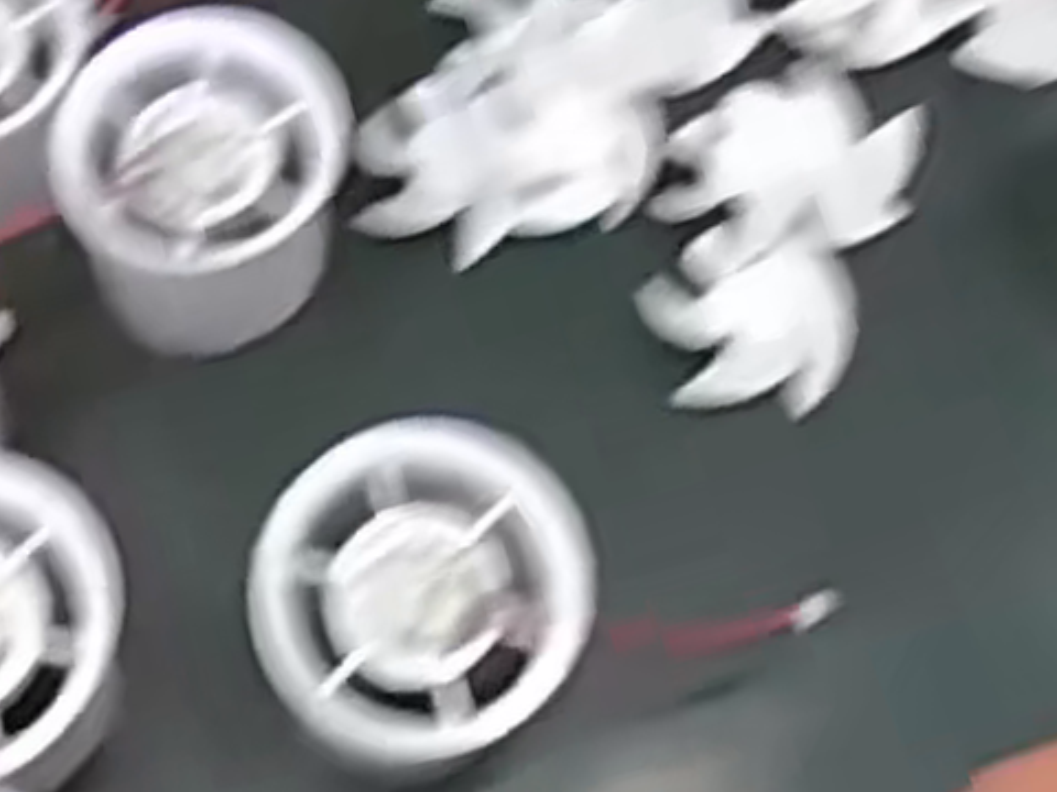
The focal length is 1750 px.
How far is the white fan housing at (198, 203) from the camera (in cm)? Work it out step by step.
Edge pixels: (198, 6), (198, 358)
Actual size ≈ 7.5 cm
Size in the image = 358 − 6 = 352 px
Depth = focal length × actual size ÷ size in the image = 1750 × 7.5 ÷ 352 = 37.3 cm
